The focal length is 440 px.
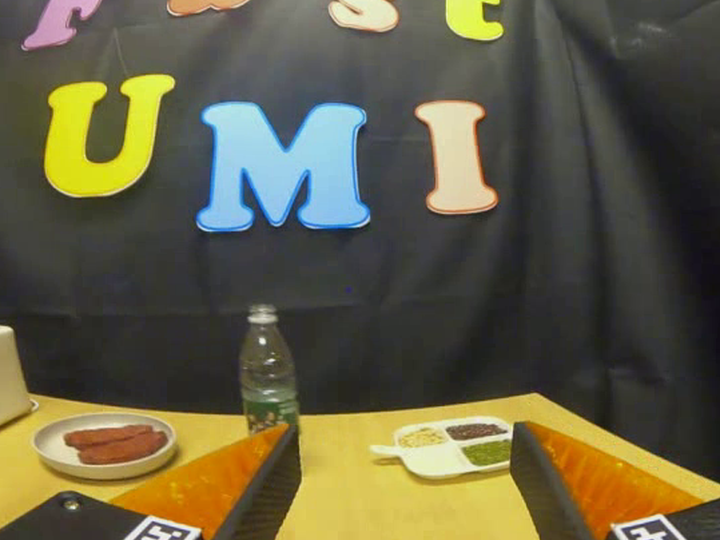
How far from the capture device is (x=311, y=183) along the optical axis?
2.857ft

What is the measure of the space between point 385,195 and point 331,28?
1.636 feet

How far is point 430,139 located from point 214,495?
92.7 cm

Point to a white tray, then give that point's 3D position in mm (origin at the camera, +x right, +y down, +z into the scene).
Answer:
[450, 447], at (96, 228, 446)

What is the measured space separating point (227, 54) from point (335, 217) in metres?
0.510

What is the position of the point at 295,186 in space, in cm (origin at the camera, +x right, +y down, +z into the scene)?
(-13.2, -19.1, 86.6)

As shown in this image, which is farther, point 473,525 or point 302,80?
point 302,80

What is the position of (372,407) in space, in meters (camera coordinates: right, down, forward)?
(0.019, 0.323, 0.863)

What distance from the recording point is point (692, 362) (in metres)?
0.629

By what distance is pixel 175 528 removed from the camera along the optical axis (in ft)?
0.239

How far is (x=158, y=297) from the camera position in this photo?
80.2cm

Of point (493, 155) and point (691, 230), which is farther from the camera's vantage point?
point (493, 155)

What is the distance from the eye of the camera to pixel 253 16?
0.868 meters

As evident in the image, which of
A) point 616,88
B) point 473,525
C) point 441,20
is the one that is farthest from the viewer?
point 441,20

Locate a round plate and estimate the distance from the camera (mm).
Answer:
(104,444), 435 mm

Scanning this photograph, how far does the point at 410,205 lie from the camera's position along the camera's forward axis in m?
0.899

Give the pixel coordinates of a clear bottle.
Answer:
(267, 372)

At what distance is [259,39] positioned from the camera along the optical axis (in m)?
0.869

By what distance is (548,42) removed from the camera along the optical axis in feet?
2.997

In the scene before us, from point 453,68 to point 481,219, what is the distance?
435mm
